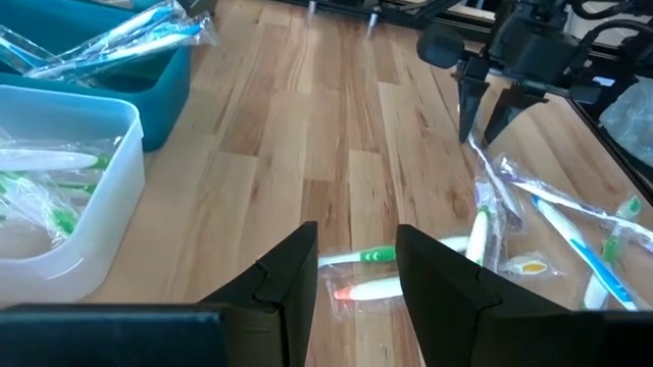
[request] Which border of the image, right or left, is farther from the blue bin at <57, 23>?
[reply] right
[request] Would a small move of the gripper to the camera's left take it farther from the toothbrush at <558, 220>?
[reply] yes
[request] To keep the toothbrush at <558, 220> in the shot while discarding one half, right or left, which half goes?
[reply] left
